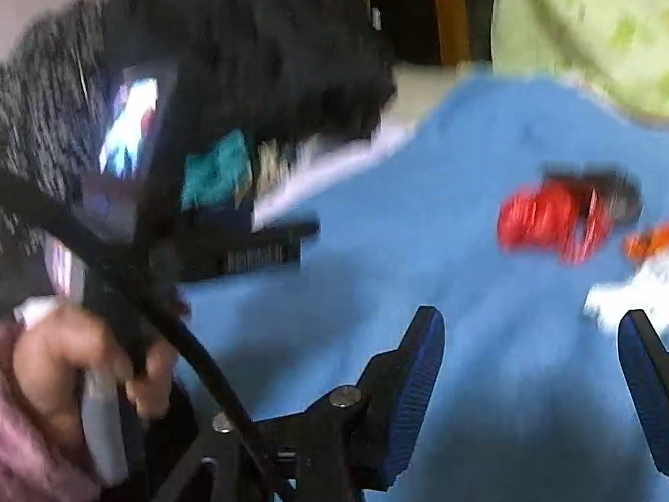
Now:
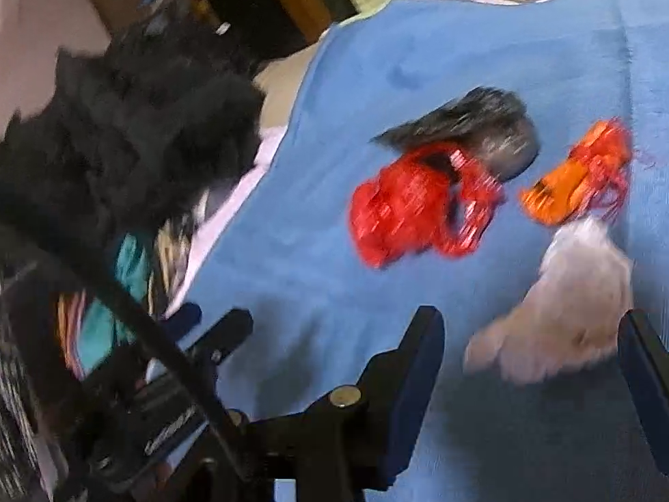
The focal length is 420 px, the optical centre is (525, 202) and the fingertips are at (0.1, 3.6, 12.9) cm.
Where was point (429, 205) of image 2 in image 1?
[566, 222]
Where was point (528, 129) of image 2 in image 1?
[638, 200]
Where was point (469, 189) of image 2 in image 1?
[594, 221]
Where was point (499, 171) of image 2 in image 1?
[614, 218]
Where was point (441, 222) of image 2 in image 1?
[567, 237]
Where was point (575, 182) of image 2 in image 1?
[662, 242]
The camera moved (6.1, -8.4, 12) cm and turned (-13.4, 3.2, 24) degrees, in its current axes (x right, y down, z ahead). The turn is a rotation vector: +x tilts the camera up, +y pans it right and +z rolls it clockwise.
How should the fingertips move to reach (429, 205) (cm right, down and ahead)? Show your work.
Same point in image 1: (566, 222)
Lens distortion: small
Corrected for the turn = (566, 222) rotated by (13.4, -3.2, -24) degrees = (528, 112)
Shift in x = 528 − 429 = 99 px
Pixels from centre = 528 − 525 = 3 px
Depth = (focal length × move right − pixels from centre × move ahead) ÷ shift = (420 × 6.1 − 3 × 12) ÷ 99 = (2562 − 36) ÷ 99 = 2526 ÷ 99 = 25.5 cm
Right of the camera = (x − centre x) × depth ÷ focal length = (429 − 525) × 25.5 ÷ 420 = -5.8 cm
Down from the camera = (y − centre y) × depth ÷ focal length = (205 − 202) × 25.5 ÷ 420 = 0.2 cm
From the fingertips = (right, down, depth) − fingertips = (-5.8, 0.2, 25.5) − (0.1, 3.6, 12.9) = (-5.9, -3.4, 12.6) cm
Between the fingers? no
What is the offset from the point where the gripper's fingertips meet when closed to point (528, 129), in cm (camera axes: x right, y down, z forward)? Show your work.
Same point in image 1: (638, 200)
Lens distortion: small
Corrected for the turn = (638, 200) rotated by (13.4, -3.2, -24) degrees = (586, 60)
Shift in y = 60 − 129 = -69 px
Pixels from centre = 60 − 202 = -142 px
Depth = (focal length × move down − pixels from centre × move ahead) ÷ shift = (420 × (-8.4) − (-142) × 12) ÷ (-69) = (-3528 − (-1704)) ÷ (-69) = -1824 ÷ (-69) = 26.4 cm
Right of the camera = (x − centre x) × depth ÷ focal length = (528 − 525) × 26.4 ÷ 420 = 0.2 cm
Down from the camera = (y − centre y) × depth ÷ focal length = (129 − 202) × 26.4 ÷ 420 = -4.6 cm
From the fingertips = (right, down, depth) − fingertips = (0.2, -4.6, 26.4) − (0.1, 3.6, 12.9) = (0.1, -8.2, 13.5) cm
Between the fingers? no
